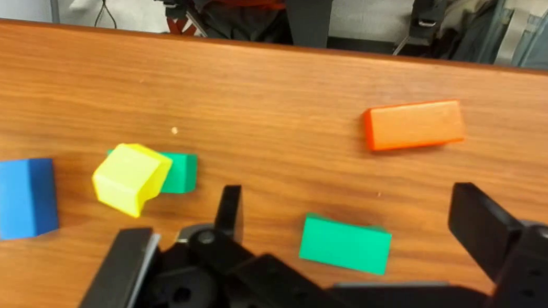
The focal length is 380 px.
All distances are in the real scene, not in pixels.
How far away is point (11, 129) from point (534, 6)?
73.0 centimetres

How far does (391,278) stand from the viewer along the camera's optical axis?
300mm

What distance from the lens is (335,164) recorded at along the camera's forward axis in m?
0.302

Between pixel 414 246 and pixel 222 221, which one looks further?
pixel 414 246

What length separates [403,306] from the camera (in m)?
0.087

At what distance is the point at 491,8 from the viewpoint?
2.173 feet

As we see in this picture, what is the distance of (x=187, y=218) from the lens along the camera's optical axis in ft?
1.036

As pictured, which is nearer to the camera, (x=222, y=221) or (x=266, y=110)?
(x=222, y=221)

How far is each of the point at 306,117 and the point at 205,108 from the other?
0.082 metres

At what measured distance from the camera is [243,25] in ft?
2.983

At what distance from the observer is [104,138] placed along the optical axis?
32.2cm

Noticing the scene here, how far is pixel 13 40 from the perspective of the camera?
329 mm

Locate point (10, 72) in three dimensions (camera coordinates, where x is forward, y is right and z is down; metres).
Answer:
(0.330, -0.221, -0.069)

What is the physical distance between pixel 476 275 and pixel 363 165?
4.82 inches

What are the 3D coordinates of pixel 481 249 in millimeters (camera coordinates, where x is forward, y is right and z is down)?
(136, 74, 34)

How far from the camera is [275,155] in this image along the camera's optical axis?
0.307 m

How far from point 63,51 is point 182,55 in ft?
0.333

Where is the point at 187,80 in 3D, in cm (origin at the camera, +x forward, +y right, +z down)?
(31.4, -7.0, -5.9)

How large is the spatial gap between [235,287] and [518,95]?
28.6 centimetres

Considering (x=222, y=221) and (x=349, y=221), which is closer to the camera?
(x=222, y=221)

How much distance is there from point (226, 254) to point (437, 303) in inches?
2.15
